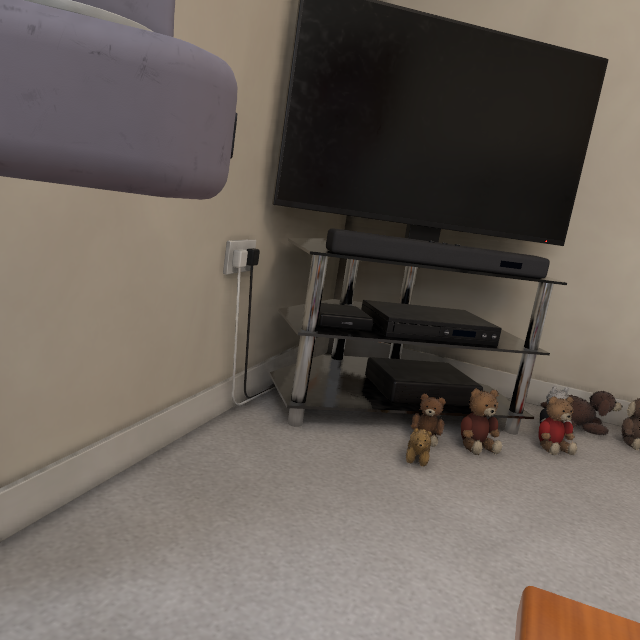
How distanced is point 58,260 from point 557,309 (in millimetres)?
1699

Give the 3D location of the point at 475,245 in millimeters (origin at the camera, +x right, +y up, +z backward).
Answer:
(568, 272, -2183)

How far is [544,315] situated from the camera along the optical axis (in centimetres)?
177.2

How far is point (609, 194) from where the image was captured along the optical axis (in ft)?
6.571

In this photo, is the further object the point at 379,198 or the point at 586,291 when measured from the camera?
the point at 586,291

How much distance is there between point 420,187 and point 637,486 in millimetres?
1011

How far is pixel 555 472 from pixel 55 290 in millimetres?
1329

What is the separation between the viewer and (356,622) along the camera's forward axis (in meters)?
0.940

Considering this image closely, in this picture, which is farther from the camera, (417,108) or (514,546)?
(417,108)

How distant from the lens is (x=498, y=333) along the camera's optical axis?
175.9 centimetres

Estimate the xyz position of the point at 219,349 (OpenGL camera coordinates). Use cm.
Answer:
(-26.9, -7.9, -159.7)

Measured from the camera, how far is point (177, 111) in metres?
0.299

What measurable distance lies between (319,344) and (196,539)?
1.298m

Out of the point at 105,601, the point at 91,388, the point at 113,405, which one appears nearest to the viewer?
the point at 105,601

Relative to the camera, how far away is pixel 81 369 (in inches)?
43.63

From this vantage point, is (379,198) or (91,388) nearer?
(91,388)

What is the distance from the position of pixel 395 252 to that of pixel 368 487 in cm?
61.2

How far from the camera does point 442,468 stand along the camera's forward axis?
153.7 centimetres

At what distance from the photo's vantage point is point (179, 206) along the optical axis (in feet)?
4.217

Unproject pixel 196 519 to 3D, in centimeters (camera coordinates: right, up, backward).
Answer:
(-23.7, -38.3, -114.8)

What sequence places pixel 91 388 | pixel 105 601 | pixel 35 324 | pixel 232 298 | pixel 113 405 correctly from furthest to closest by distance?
pixel 232 298 > pixel 113 405 > pixel 91 388 > pixel 35 324 > pixel 105 601

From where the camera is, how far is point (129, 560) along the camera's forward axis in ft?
3.288

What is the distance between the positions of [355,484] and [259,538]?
329mm
